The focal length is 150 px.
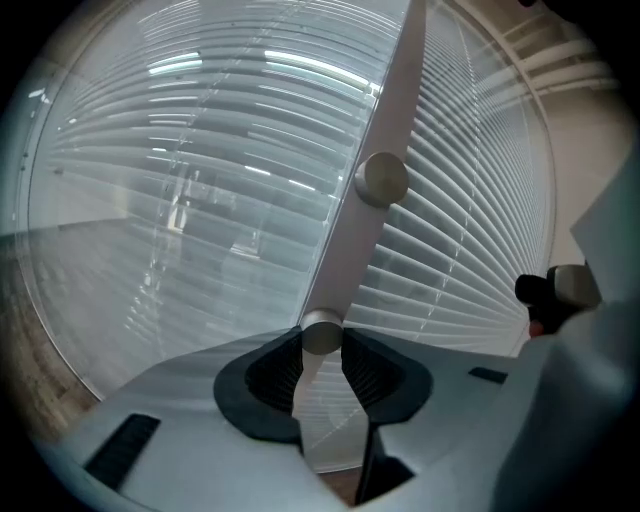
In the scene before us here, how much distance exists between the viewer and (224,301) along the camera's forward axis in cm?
12.7

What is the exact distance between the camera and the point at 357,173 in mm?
87

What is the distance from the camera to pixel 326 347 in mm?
95

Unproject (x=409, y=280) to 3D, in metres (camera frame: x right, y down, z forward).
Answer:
(0.103, 0.030, 0.161)

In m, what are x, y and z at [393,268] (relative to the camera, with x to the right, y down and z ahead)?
(0.078, 0.015, 0.154)

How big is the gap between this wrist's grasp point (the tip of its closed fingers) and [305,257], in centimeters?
5.8

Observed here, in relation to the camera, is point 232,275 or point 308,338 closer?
point 308,338

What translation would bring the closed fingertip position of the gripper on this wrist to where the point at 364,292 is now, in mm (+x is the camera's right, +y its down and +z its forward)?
(38, -14, 43)

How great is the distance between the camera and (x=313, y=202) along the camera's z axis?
11.7cm

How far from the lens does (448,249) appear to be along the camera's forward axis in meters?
0.16

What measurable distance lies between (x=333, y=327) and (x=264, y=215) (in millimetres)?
97

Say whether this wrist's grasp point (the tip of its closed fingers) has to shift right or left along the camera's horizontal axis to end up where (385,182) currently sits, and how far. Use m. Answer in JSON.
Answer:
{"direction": "right", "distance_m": 0.030}

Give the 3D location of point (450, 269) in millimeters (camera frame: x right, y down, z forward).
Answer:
(178, 20, 171)

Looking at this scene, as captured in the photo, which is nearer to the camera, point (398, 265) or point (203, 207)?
point (203, 207)

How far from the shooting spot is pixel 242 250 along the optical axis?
11.9cm

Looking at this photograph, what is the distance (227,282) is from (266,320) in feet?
0.17

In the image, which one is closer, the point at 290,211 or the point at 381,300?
the point at 290,211

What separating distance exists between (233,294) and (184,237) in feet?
0.23

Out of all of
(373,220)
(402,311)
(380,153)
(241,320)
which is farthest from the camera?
(402,311)

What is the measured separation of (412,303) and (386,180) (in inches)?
6.30

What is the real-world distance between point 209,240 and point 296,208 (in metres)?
0.08

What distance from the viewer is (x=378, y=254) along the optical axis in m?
0.15

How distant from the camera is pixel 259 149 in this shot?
0.331ft

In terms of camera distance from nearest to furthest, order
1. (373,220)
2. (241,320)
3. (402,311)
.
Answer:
(373,220), (241,320), (402,311)

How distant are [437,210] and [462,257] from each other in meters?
0.09

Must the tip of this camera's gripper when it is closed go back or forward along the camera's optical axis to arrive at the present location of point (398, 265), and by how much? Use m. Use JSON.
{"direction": "forward", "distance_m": 0.044}

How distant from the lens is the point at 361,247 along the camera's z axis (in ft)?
0.33
